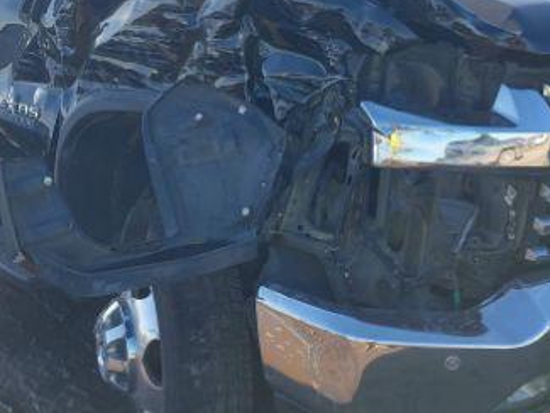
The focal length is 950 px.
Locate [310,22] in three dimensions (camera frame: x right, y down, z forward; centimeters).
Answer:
(9, -46, 237)

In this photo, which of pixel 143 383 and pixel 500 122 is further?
pixel 143 383

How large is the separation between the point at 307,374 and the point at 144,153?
0.89m

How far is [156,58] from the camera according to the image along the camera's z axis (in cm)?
274

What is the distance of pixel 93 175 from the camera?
3.18 meters

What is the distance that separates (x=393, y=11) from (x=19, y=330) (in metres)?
2.39

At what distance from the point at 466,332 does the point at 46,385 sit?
1.95 metres

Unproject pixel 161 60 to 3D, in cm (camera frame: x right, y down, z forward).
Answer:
(-32, -42, 272)

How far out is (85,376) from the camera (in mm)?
3652

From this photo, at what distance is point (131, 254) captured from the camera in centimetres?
252

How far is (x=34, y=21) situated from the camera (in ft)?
11.1

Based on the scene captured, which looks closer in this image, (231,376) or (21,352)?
(231,376)

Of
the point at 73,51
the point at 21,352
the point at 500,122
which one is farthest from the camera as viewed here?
the point at 21,352

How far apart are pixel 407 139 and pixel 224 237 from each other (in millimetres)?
552

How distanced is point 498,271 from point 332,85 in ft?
1.96

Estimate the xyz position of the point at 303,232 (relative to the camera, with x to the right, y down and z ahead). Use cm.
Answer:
(7, 6, 233)

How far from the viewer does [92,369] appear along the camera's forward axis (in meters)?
3.70

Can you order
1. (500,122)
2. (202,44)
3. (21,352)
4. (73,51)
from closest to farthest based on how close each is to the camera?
(500,122) < (202,44) < (73,51) < (21,352)

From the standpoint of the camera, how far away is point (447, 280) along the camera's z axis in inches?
89.9

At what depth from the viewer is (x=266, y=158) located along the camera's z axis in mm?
2393

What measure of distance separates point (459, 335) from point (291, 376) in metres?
0.42

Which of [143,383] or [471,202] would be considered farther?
[143,383]

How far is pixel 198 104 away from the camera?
101 inches
